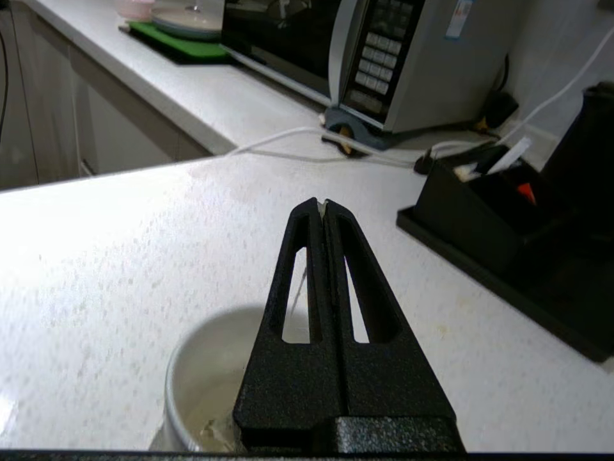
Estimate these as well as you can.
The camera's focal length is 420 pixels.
Q: The spot at [448, 119] is how far from the spot at [419, 383] (centimetres)? A rough figure will do. Tell me briefly.
A: 81 cm or so.
Q: For the log: distance between the spot at [400, 210] and the spot at [215, 189] (centimetres)? A rough figure will do. Tell me briefly.
A: Roughly 21 cm in a straight line.
Q: How far off is the spot at [435, 200] from whoever took this picture (centimetres)? A rough figure will do. Tell me briefly.
A: Estimated at 45 cm.
Q: How far off is the spot at [507, 48] from the spot at [300, 192] (centimetres)? A rough figure will do. Tell me briefly.
A: 57 cm or so.
